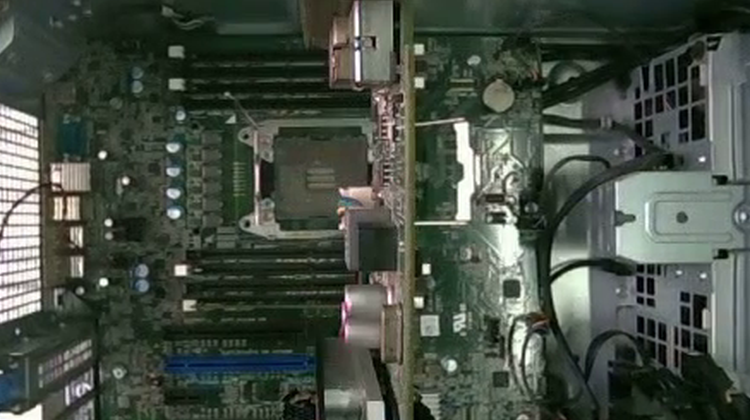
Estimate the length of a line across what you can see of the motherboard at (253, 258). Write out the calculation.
Actual size ≈ 29.2 cm
Edge pixels: (57, 265), (525, 249)
Size in pixels = sqrt((525 - 57)^2 + (265 - 249)^2) = 468 px
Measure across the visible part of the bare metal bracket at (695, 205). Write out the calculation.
Actual size ≈ 4.8 cm
Edge pixels: (695, 172), (695, 263)
Size in pixels = 263 - 172 = 91 px
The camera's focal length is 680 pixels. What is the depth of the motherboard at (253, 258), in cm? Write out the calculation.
Depth = focal length * actual size / size in pixels = 680 * 29.2 / 468 = 42.4 cm
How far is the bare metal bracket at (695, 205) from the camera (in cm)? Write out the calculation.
Depth = focal length * actual size / size in pixels = 680 * 4.8 / 91 = 35.9 cm
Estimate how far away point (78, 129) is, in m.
0.421
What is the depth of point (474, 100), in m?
0.431
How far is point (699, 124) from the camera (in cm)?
36.6
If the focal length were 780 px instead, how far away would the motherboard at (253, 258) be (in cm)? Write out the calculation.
Depth = focal length * actual size / size in pixels = 780 * 29.2 / 468 = 48.7 cm
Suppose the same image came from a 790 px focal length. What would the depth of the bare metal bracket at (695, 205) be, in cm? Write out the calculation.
Depth = focal length * actual size / size in pixels = 790 * 4.8 / 91 = 41.7 cm
